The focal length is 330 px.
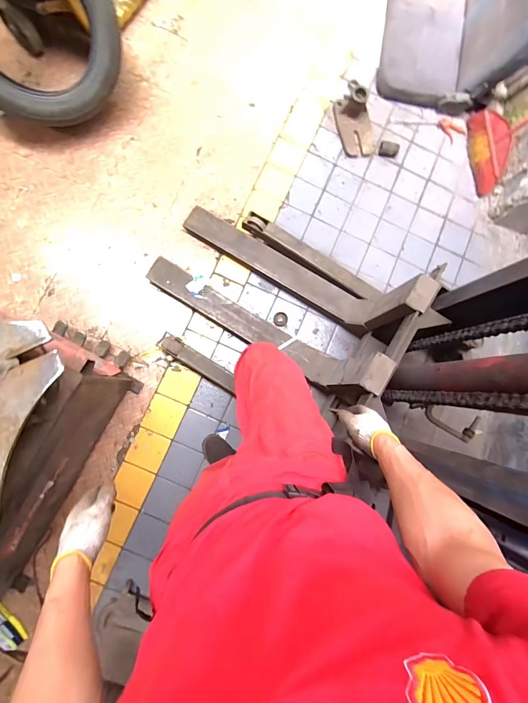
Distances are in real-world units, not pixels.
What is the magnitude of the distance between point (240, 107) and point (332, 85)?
50.0 cm

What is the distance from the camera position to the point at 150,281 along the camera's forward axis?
4.798 feet

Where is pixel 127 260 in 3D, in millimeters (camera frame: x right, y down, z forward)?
(-621, -412, 1483)

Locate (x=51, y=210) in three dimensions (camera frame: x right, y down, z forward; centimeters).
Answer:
(-95.3, -63.3, 146.8)

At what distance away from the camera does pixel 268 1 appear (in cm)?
169.9

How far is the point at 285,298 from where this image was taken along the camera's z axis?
151.9 centimetres

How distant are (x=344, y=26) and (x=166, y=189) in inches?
53.11

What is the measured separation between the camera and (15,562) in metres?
1.247

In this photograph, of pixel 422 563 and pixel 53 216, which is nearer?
pixel 422 563

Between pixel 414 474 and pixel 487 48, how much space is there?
204.4cm

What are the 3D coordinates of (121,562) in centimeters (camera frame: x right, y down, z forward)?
(-57.4, 85.3, 132.0)

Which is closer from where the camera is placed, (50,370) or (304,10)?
(50,370)

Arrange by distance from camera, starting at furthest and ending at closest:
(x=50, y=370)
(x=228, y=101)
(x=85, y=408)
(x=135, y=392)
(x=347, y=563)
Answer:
(x=228, y=101) → (x=135, y=392) → (x=85, y=408) → (x=50, y=370) → (x=347, y=563)

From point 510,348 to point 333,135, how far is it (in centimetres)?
138.2

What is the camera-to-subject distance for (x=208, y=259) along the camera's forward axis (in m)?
1.497

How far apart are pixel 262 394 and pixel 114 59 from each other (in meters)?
1.559

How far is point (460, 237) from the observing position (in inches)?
66.46

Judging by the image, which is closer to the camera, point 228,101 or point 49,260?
point 49,260

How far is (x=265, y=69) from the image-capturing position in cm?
168.8

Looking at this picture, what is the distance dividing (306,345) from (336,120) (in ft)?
3.867

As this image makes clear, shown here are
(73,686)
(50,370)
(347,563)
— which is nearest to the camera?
(347,563)

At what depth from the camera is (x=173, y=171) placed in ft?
5.015

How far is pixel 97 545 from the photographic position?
1.747ft
